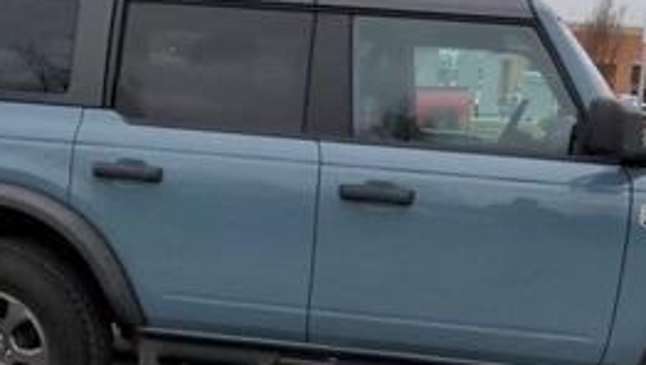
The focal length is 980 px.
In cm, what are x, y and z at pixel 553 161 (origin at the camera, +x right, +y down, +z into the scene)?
(84, -8, 354)

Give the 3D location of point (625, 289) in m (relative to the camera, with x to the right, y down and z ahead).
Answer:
(1.10, 0.39, 3.48)

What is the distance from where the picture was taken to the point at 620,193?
3.46 meters

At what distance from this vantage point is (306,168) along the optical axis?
368 cm

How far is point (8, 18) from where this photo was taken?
161 inches

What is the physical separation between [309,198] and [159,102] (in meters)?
0.72

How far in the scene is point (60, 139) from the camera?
3.91 metres

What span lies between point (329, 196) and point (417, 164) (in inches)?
13.7

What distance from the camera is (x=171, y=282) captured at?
386 centimetres

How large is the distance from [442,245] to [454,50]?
2.42 ft

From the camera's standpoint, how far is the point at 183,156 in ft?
12.4

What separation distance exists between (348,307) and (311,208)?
40 centimetres

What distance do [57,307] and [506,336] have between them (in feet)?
5.71

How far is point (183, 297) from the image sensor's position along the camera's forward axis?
386cm

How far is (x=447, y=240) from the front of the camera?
3.58m

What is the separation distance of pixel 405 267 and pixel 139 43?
4.46ft

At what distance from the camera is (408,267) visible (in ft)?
11.9

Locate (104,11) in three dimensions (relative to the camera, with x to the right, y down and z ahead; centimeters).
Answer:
(-83, -65, 397)
